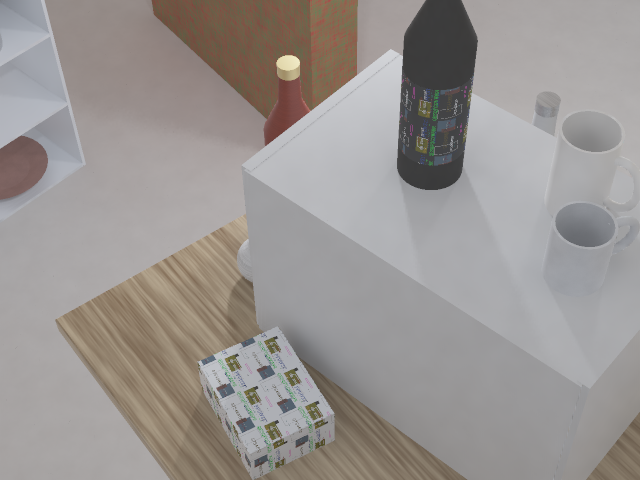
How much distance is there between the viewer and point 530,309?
1.114 meters

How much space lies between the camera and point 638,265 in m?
1.150

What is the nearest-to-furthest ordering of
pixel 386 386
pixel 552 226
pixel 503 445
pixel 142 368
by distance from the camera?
1. pixel 552 226
2. pixel 503 445
3. pixel 386 386
4. pixel 142 368

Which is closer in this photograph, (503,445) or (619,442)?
(503,445)

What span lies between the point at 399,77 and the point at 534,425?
1.540 feet

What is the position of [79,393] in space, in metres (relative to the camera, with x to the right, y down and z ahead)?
(-0.563, 0.360, 2.525)

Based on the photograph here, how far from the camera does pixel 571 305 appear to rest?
3.663ft

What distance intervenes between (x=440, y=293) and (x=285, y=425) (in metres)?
0.299

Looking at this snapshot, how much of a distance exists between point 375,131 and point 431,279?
23.4 centimetres

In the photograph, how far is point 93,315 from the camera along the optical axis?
150.6 centimetres

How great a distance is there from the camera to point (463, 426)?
1.258 m

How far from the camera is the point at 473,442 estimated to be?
1.264 meters

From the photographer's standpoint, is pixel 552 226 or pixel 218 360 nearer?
pixel 552 226

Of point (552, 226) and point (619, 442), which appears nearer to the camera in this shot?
point (552, 226)

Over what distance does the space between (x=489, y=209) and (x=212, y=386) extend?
0.415 metres

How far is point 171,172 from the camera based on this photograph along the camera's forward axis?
299.6cm

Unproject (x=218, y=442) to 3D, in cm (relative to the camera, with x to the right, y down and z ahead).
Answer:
(-12.9, 25.7, 137.0)

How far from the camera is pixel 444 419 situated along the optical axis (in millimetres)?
1279

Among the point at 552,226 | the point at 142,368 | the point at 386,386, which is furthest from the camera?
the point at 142,368

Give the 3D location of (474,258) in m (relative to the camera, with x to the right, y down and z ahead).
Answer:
(0.166, 0.020, 1.160)

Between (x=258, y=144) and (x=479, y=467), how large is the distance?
1890 mm

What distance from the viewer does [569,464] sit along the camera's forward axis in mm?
1179

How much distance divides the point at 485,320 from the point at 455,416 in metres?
0.196
